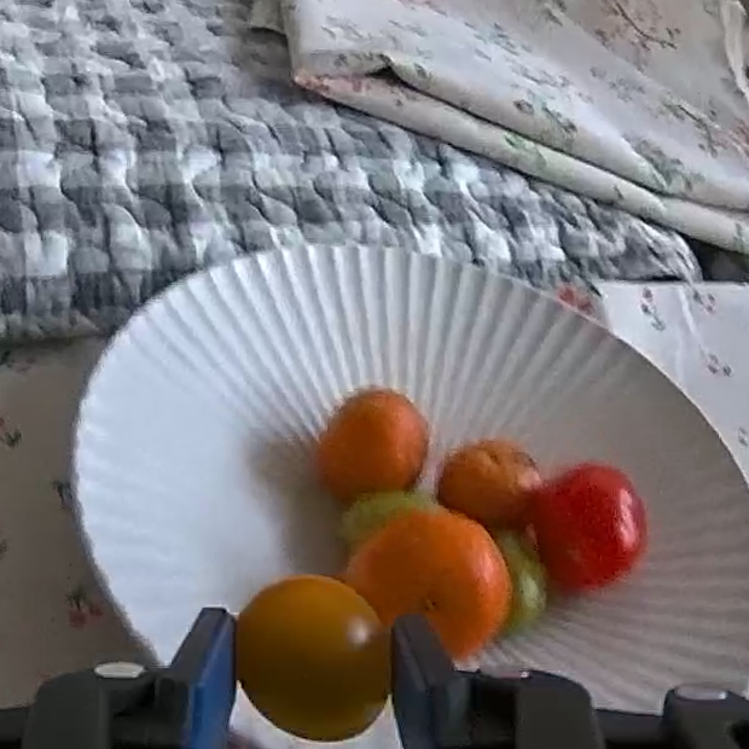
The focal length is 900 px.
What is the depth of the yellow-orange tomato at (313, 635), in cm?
15.2
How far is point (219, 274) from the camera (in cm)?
29.7
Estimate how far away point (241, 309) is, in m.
0.30
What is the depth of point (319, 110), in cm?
37.5
